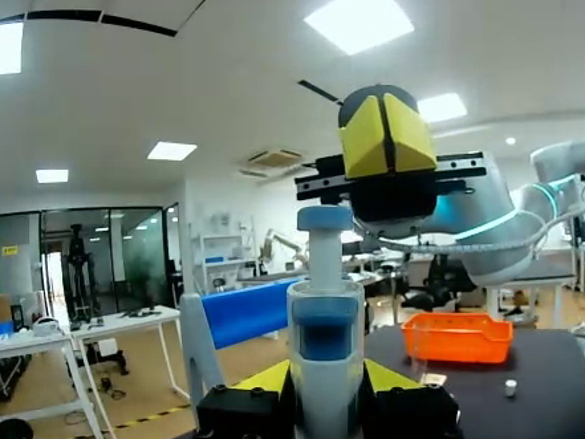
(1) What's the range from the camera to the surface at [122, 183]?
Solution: Close to 468.3 centimetres.
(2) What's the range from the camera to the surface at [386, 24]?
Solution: Close to 157.6 centimetres.
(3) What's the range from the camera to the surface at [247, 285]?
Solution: Close to 354.7 centimetres.
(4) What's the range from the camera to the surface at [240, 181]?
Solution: Close to 577.0 centimetres.
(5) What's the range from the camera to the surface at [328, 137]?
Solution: Close to 395.2 centimetres.
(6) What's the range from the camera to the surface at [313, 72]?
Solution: Close to 235.6 centimetres.
